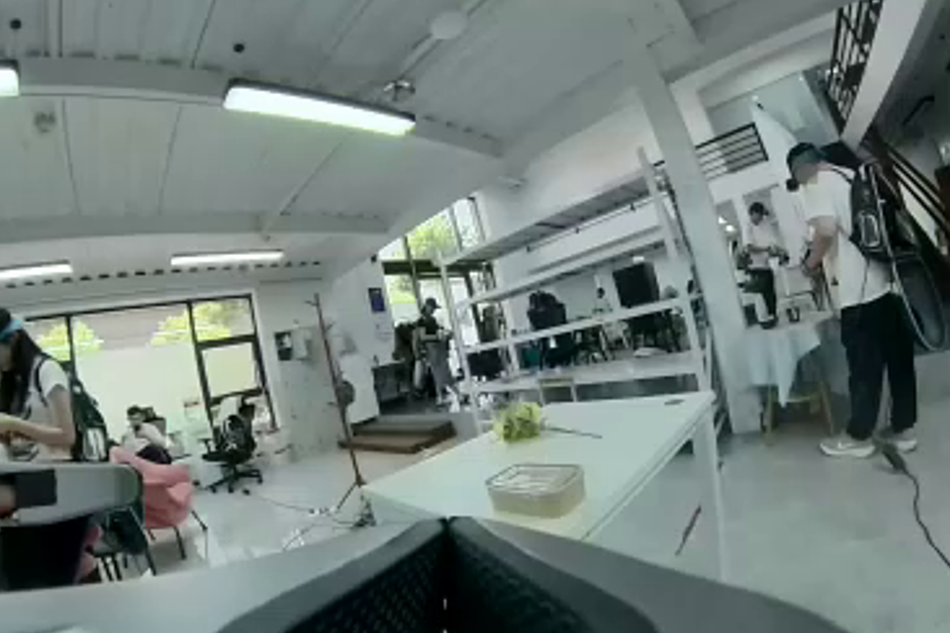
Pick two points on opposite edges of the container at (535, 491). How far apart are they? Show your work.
True size ~ 15.9 cm
Edges: (489, 490), (585, 490)
Size in the image = 585 - 489 = 96 px
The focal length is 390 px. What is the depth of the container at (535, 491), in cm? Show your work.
Depth = focal length * true size / size in the image = 390 * 15.9 / 96 = 64.6 cm
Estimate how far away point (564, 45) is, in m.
2.319
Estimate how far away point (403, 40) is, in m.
2.017
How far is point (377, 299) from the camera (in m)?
6.058
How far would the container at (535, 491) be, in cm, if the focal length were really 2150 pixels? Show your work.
Depth = focal length * true size / size in the image = 2150 * 15.9 / 96 = 356.1 cm
